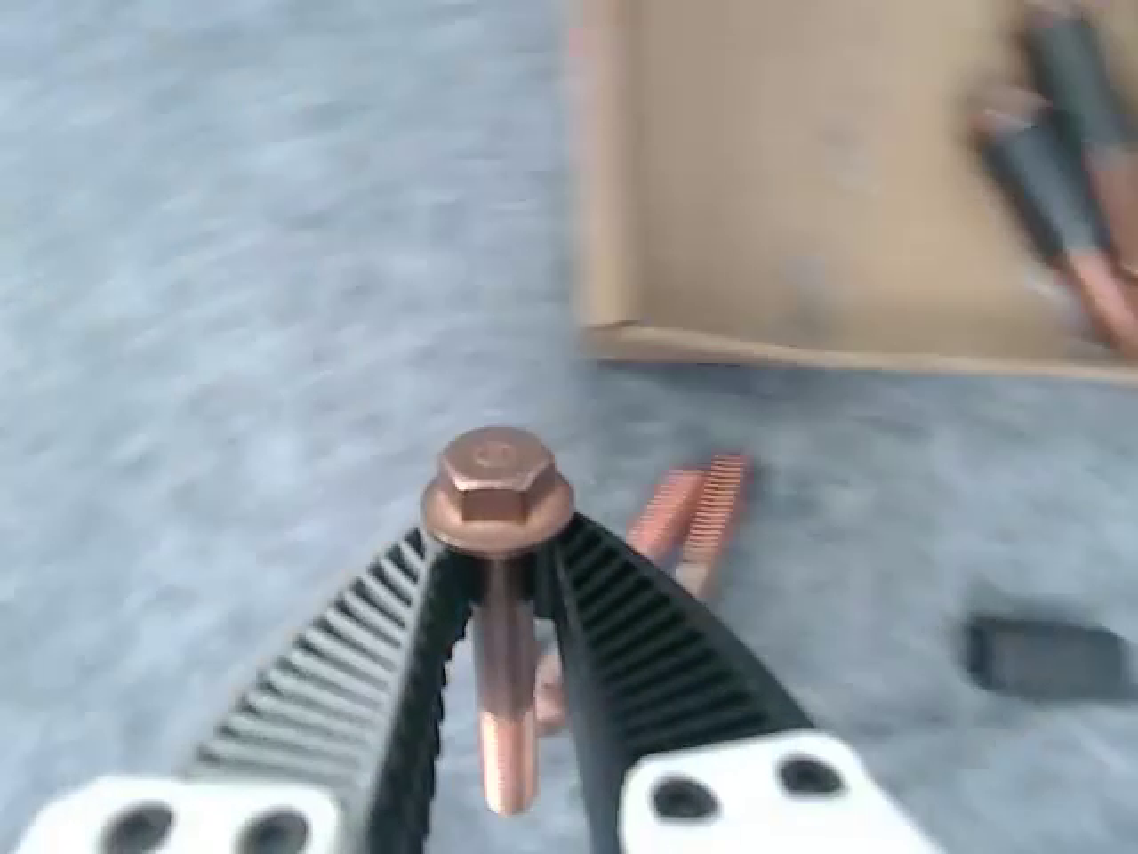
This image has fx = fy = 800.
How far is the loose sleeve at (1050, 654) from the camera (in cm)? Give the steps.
Real size ≈ 2.0 cm
Edges: (1047, 701), (1053, 615)
Size in pixels = √((1053 − 1047)² + (701 − 615)²) = 86 px
Distance from the camera = focal length × real size / size in pixels = 800 × 2.0 / 86 = 18.6 cm
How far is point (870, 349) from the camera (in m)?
0.20
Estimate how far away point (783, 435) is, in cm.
19.8
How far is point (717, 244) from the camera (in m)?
0.21
